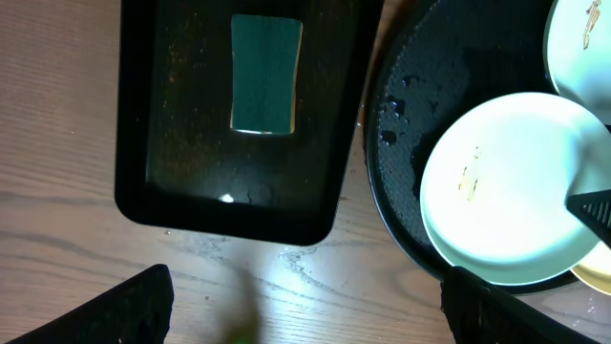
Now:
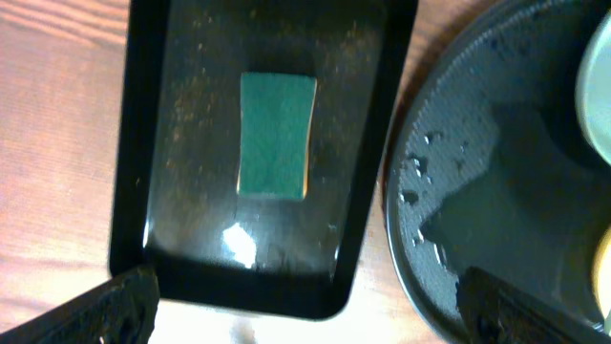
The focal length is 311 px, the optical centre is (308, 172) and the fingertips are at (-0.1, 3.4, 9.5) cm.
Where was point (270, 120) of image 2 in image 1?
[260, 60]
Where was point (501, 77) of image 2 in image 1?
[474, 24]
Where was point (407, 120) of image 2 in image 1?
[385, 65]
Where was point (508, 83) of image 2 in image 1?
[480, 29]
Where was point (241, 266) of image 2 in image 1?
[234, 201]
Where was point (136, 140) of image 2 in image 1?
[135, 81]
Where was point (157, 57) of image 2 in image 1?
[150, 0]
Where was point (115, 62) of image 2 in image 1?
[110, 5]
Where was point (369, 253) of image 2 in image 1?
[352, 191]
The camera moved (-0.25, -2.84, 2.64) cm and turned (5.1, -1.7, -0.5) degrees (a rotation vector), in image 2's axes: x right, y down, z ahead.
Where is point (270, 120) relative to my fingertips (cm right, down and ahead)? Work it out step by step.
In image 1: (260, 60)
Lens distortion: small
Without the rotation = (260, 60) rotated by (-5.1, 1.7, 0.5) degrees = (271, 90)
Shift in y = 90 - 120 = -30 px
Pixels from centre = 90 - 172 = -82 px
Depth = (focal length * move down - pixels from centre * move ahead) / shift = (311 * (-2.84) - (-82) * 2.64) / (-30) = (-883.24 - (-216.48)) / (-30) = -666.76 / (-30) = 22.2 cm
Right of the camera = (x - centre x) * depth / focal length = (270 - 308) * 22.2 / 311 = -2.7 cm
Down from the camera = (y - centre y) * depth / focal length = (120 - 172) * 22.2 / 311 = -3.7 cm
From the fingertips = (right, down, depth) - fingertips = (-2.7, -3.7, 22.2) - (-0.1, 3.4, 9.5) = (-2.6, -7.1, 12.7) cm
Is that point where the fingertips would close? no
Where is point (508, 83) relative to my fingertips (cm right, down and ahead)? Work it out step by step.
In image 1: (480, 29)
Lens distortion: small
Without the rotation = (480, 29) rotated by (-5.1, 1.7, 0.5) degrees = (487, 61)
Shift in y = 61 - 83 = -22 px
Pixels from centre = 61 - 172 = -111 px
Depth = (focal length * move down - pixels from centre * move ahead) / shift = (311 * (-2.84) - (-111) * 2.64) / (-22) = (-883.24 - (-293.04)) / (-22) = -590.2 / (-22) = 26.8 cm
Right of the camera ≈ 17.4 cm
Down from the camera ≈ -7.8 cm
From the fingertips = (right, down, depth) - fingertips = (17.4, -7.8, 26.8) - (-0.1, 3.4, 9.5) = (17.5, -11.2, 17.3) cm
Is that point where the fingertips would close? no
